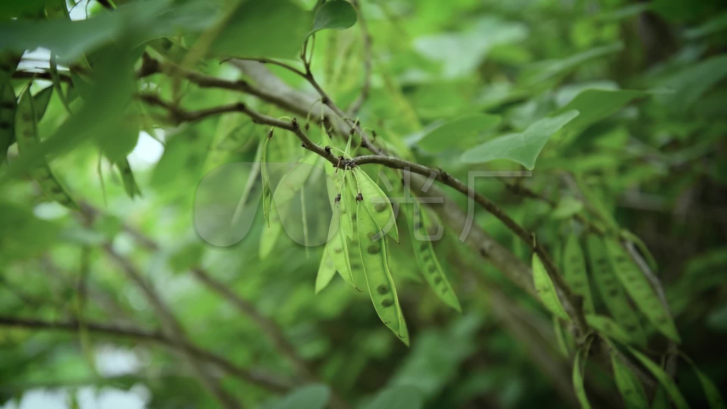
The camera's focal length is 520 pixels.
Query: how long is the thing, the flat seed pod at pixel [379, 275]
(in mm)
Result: Roughly 77 mm.
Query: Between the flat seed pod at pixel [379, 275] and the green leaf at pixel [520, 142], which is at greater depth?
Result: The green leaf is farther.
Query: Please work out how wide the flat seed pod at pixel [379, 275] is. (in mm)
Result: About 13 mm, judging by the image.
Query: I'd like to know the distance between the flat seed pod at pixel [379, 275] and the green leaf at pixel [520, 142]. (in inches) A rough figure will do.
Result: They're about 5 in apart.
